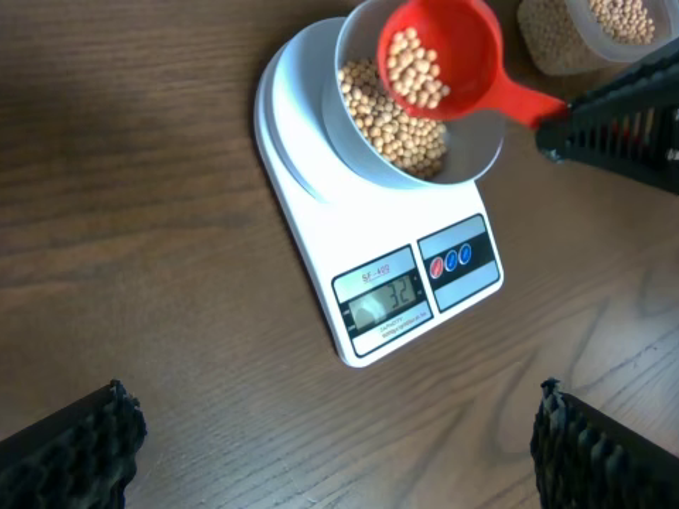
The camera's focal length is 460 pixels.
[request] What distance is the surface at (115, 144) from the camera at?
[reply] The distance from the camera to the surface at (115, 144) is 27.0 cm.
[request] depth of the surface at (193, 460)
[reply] Relative to the camera, the surface at (193, 460) sits at a depth of 25.8 cm.
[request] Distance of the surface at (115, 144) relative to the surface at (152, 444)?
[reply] Between the surface at (152, 444) and the surface at (115, 144), the distance is 17.2 cm.
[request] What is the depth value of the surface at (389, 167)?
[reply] From the lens, the surface at (389, 167) is about 24.7 cm away.
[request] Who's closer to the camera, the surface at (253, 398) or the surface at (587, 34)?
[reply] Of the surface at (253, 398) and the surface at (587, 34), the one in front from the camera's view is the surface at (253, 398).
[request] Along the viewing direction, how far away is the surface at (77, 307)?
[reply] The surface at (77, 307) lies at roughly 24.7 cm from the camera.
